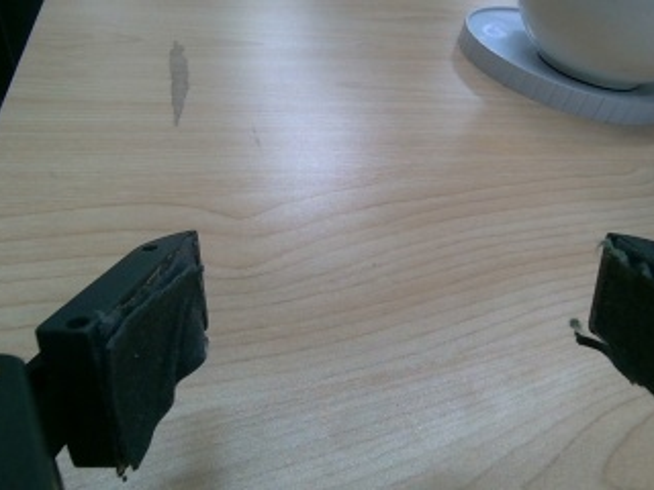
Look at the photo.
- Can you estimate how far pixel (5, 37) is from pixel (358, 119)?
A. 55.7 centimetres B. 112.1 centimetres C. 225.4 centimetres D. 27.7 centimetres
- B.
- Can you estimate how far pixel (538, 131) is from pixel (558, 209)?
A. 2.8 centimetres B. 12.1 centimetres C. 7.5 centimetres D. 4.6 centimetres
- C.
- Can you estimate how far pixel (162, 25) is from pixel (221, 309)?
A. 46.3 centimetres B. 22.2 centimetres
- B.
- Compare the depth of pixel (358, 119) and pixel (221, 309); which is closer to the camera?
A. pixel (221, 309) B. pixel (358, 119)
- A.
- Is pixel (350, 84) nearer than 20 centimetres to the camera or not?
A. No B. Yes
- A.
